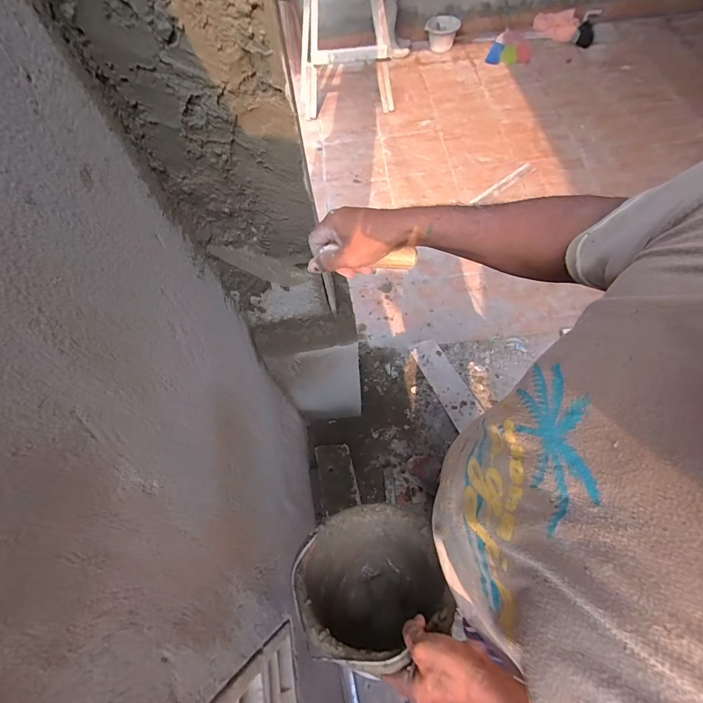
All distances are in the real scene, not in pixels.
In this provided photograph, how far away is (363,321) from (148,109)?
1407 mm

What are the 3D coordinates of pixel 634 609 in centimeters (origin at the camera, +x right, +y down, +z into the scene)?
(14.4, 13.1, 18.4)

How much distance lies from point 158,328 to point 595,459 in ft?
1.47

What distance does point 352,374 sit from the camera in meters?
1.15

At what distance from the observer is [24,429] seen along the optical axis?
232 millimetres

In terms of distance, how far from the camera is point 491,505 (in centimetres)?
33.4

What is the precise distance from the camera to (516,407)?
0.31 m

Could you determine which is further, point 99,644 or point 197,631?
point 197,631

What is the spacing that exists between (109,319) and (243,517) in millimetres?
398

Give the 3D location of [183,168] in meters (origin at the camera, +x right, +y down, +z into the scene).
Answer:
(-0.238, -0.258, 0.511)

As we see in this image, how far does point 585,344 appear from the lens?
258 mm

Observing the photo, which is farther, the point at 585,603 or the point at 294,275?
the point at 294,275

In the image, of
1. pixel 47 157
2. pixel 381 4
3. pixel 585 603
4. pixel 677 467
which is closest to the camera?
pixel 677 467

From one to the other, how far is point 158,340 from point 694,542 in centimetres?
47.4

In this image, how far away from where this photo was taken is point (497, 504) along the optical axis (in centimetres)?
32.7

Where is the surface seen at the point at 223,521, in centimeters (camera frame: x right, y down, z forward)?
(-17.9, 23.7, 50.4)

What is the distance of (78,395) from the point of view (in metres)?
0.29

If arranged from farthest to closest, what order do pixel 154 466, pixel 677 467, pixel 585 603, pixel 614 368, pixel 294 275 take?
pixel 294 275, pixel 154 466, pixel 614 368, pixel 585 603, pixel 677 467

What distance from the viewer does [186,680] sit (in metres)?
0.35

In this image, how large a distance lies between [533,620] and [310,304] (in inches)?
28.94

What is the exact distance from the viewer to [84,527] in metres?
0.26

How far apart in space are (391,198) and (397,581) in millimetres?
2025
